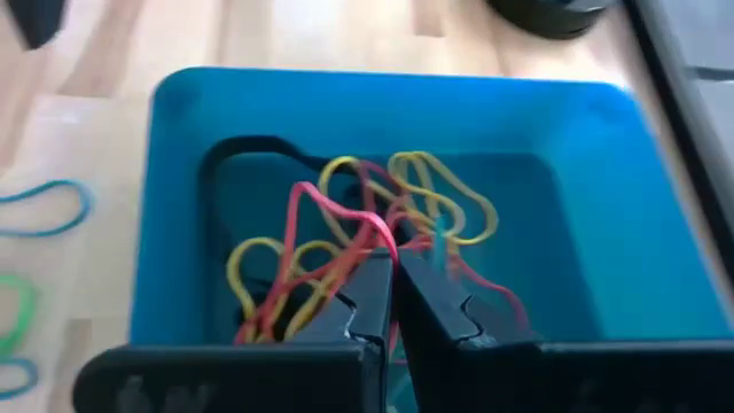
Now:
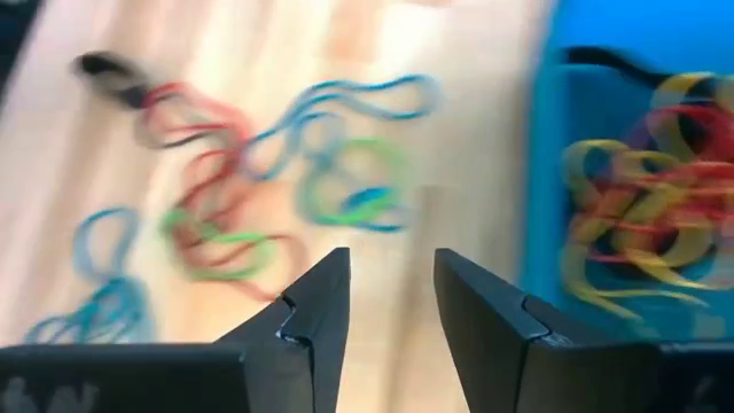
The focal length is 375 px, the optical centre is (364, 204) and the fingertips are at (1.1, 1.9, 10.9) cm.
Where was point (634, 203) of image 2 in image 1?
[291, 305]
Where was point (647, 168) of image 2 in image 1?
[303, 264]
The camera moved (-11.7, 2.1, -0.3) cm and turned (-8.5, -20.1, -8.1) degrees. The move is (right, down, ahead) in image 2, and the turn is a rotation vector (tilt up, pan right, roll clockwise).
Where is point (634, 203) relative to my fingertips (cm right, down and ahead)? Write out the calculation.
Same point in image 1: (291, 305)
Lens distortion: small
Without the rotation = (291, 305) rotated by (8.5, 20.1, 8.1) degrees = (415, 245)
Disparity in x = 415 - 634 = -219 px
Pixels from centre = 415 - 364 = 51 px
Depth = (focal length * move right - pixels from centre * move ahead) / disparity = (375 * (-11.7) - 51 * (-0.3)) / (-219) = (-4387.5 - (-15.3)) / (-219) = -4372.2 / (-219) = 20.0 cm
Right of the camera ~ 14.6 cm
Down from the camera ~ 0.0 cm
From the fingertips = (right, down, depth) - fingertips = (14.6, 0.0, 20.0) - (1.1, 1.9, 10.9) = (13.5, -1.9, 9.1) cm
Would the fingertips close on that exact spot? no
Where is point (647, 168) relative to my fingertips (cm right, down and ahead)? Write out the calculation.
Same point in image 1: (303, 264)
Lens distortion: small
Without the rotation = (303, 264) rotated by (8.5, 20.1, 8.1) degrees = (432, 208)
Disparity in x = 432 - 647 = -215 px
Pixels from centre = 432 - 364 = 68 px
Depth = (focal length * move right - pixels from centre * move ahead) / disparity = (375 * (-11.7) - 68 * (-0.3)) / (-215) = (-4387.5 - (-20.4)) / (-215) = -4367.1 / (-215) = 20.3 cm
Right of the camera ~ 15.6 cm
Down from the camera ~ -2.0 cm
From the fingertips = (right, down, depth) - fingertips = (15.6, -2.0, 20.3) - (1.1, 1.9, 10.9) = (14.5, -3.9, 9.4) cm
Would the fingertips close on that exact spot? no
